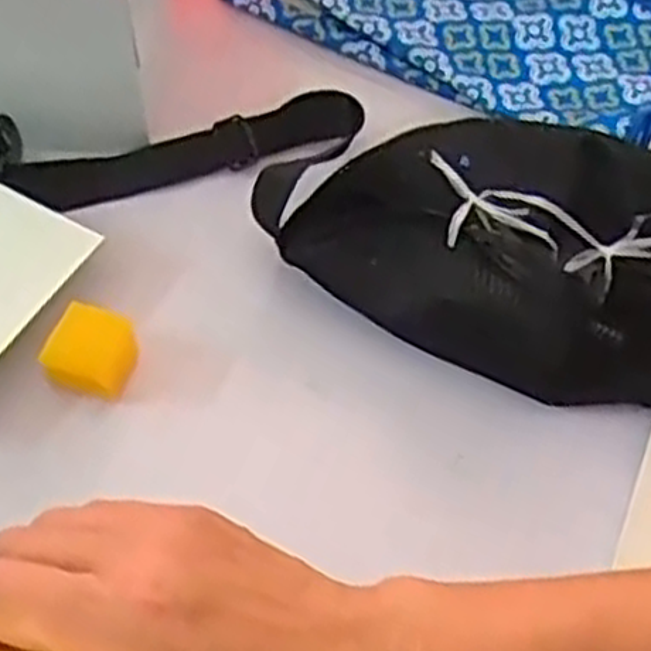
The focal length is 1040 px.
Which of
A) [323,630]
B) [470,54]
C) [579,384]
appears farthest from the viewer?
[470,54]

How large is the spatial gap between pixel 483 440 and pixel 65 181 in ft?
0.89

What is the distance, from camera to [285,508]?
0.54 metres

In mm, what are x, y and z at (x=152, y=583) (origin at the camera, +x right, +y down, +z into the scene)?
(-48, 72, 302)

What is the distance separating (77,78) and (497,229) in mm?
243

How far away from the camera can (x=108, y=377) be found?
1.718ft

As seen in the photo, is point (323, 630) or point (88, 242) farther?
point (88, 242)

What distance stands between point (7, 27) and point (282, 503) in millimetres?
282

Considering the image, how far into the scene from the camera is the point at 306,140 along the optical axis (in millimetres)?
607

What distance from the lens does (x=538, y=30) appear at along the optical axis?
0.66m

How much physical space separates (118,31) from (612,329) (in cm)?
30.2

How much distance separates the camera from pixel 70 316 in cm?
52.8

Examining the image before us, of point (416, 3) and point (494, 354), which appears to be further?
point (416, 3)

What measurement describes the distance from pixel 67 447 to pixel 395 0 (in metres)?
0.35

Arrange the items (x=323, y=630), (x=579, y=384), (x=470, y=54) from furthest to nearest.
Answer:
(x=470, y=54), (x=579, y=384), (x=323, y=630)

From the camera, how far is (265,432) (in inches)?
21.38

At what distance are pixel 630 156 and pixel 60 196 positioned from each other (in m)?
0.32

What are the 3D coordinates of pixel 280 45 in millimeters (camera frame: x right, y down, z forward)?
(-29, -180, 664)

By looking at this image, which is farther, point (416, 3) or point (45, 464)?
point (416, 3)

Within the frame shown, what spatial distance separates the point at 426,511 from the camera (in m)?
0.53

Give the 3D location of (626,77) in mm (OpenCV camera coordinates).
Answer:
(191, -158, 644)

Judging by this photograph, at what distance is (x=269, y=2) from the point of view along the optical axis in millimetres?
667

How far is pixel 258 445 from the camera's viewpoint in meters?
0.54
